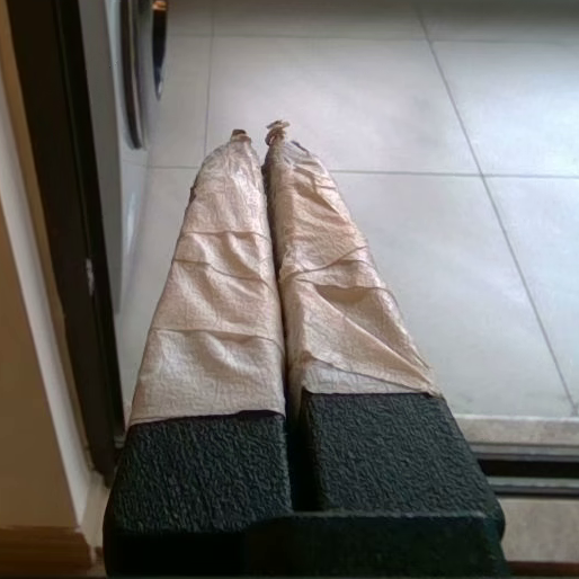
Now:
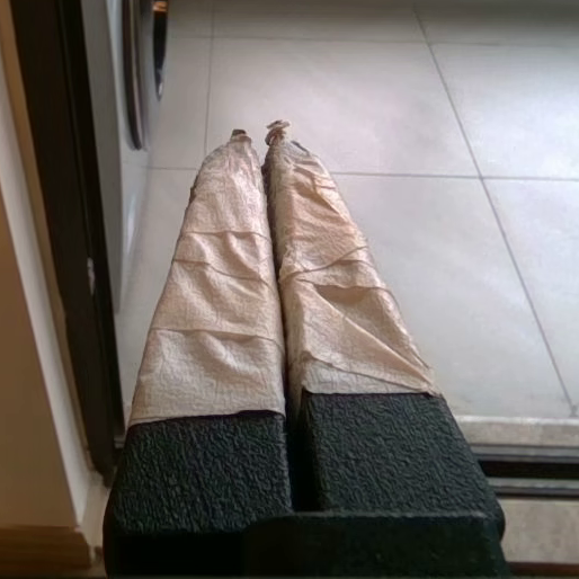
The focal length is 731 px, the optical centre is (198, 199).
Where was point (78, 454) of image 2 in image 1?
[77, 454]
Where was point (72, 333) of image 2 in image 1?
[71, 334]
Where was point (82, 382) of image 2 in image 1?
[82, 382]
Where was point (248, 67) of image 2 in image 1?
[248, 65]
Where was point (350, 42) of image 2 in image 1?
[351, 39]
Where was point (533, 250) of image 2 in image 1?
[534, 248]
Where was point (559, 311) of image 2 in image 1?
[560, 309]
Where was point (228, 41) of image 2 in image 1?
[228, 39]
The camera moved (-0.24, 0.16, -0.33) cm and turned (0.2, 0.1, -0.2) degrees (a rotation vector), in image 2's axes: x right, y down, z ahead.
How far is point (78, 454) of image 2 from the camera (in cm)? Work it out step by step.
Match in image 1: (77, 454)
Lens distortion: small
Without the rotation = (77, 454) rotated by (-0.2, -0.1, 0.2) degrees = (75, 457)
Disparity in x = 75 - 78 = -3 px, too small to triangulate
Estimated depth ~ 89.8 cm
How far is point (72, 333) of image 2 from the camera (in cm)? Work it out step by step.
Match in image 1: (71, 334)
Lens distortion: small
Without the rotation = (71, 334) rotated by (-0.2, -0.1, 0.2) degrees = (69, 336)
Disparity in x = 69 - 72 = -3 px, too small to triangulate
Estimated depth ~ 80.6 cm
